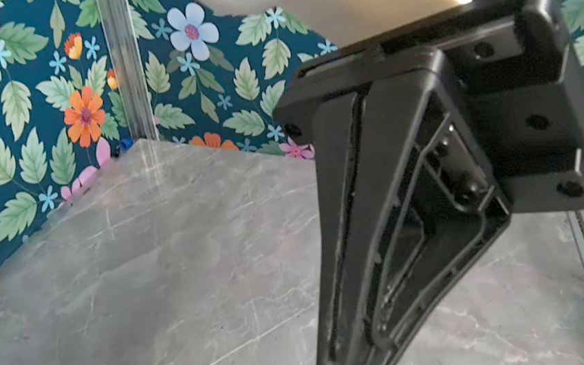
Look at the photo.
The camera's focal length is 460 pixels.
Camera-to-point at x=206, y=283 range in mm? A rough figure will do. Write numbers in words. five hundred eighty-two millimetres
Tell me the distance between the camera and the point at x=485, y=20. I need it in mm. A rough figure will do. Write numbers in words. one hundred twenty-seven millimetres
Let me know the depth of the point at x=470, y=343. I need it in mm. A rough figure will do. Write numbers in words. four hundred eighty-eight millimetres
